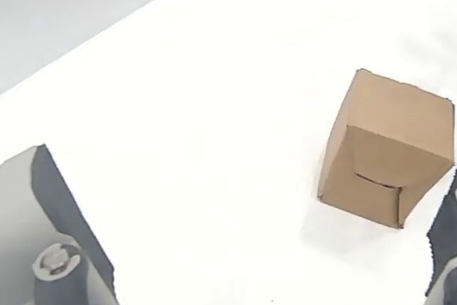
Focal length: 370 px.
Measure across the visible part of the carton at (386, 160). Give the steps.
Physical size ≈ 11.2 cm
Opposite edges: (365, 217), (414, 87)
Size in the image = √((414 - 365)² + (217 - 87)²) = 139 px
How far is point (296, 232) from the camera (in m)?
0.290
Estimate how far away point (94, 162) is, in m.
0.295
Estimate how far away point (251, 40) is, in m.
0.448
